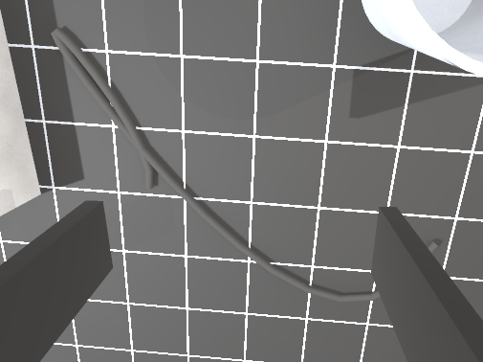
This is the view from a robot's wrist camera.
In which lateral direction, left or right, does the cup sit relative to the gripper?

Right!

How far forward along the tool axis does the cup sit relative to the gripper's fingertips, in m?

Around 0.083 m forward.

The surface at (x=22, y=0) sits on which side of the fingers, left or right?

The surface at (x=22, y=0)? left.

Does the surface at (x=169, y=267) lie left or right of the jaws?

Left, that's it.

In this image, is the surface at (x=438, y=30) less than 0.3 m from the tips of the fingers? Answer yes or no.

Yes.

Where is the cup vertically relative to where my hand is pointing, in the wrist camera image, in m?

0.070 m up in the tool frame.

